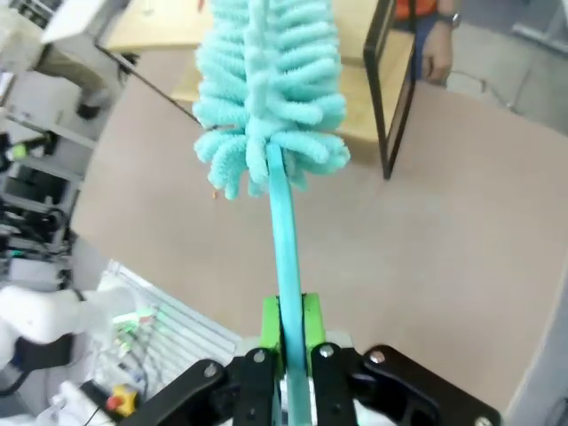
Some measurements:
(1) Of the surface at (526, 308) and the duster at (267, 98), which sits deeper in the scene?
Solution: surface at (526, 308)
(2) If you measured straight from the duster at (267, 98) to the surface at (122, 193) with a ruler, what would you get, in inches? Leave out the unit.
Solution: 29.5
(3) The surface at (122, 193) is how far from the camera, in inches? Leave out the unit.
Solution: 30.4
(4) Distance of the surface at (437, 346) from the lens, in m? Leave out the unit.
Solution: 0.446
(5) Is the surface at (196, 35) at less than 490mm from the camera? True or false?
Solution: True
